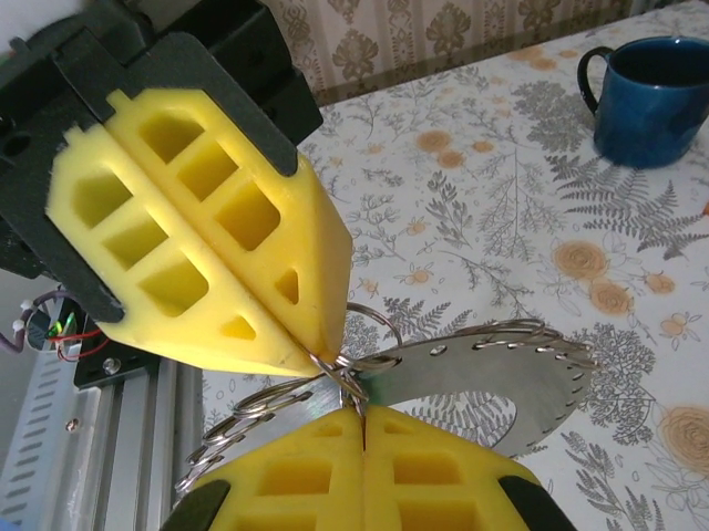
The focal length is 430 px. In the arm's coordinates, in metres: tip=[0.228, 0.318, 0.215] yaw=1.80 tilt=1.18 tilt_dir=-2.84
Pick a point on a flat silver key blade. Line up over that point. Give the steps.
Flat silver key blade: pixel (476, 382)
Where the gripper would land: below the image
Gap right in the image ~ 0.030 m
Gap up in the image ~ 0.023 m
Image right, in the arm's axes = (cos(yaw), sin(yaw)) = (cos(1.80), sin(1.80)) = (-0.227, 0.974)
Image up, in the arm's axes = (-sin(yaw), cos(yaw)) = (-0.974, -0.227)
Move = gap right * image right + gap up * image up = 0.030 * (-0.227, 0.974) + 0.023 * (-0.974, -0.227) = (-0.029, 0.024) m
Target = tip + move = (0.228, 0.318) + (-0.029, 0.024) = (0.199, 0.342) m
Distance to move = sqrt((-0.029)**2 + 0.024**2) = 0.038 m
Already lined up (within 0.02 m)? 0.038 >= 0.02, so no
